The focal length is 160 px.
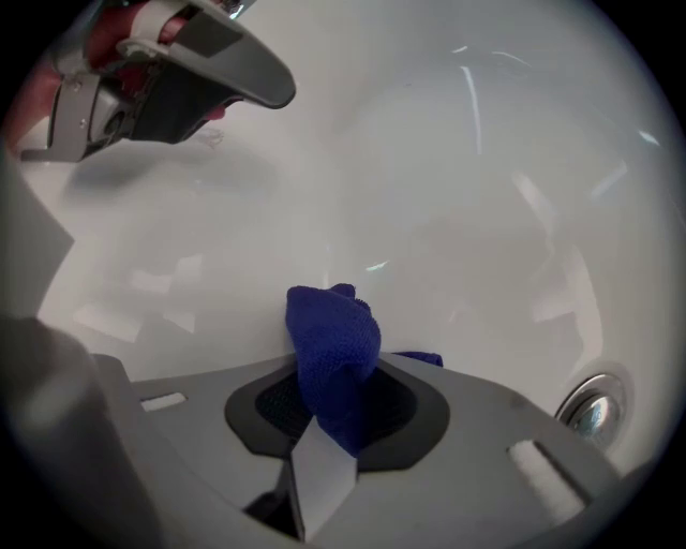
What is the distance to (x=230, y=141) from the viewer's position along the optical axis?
0.511ft

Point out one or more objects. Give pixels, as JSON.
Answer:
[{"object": "dark blue cloth", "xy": [333, 344]}, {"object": "drain", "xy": [590, 409]}]

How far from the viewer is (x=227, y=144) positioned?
5.99 inches
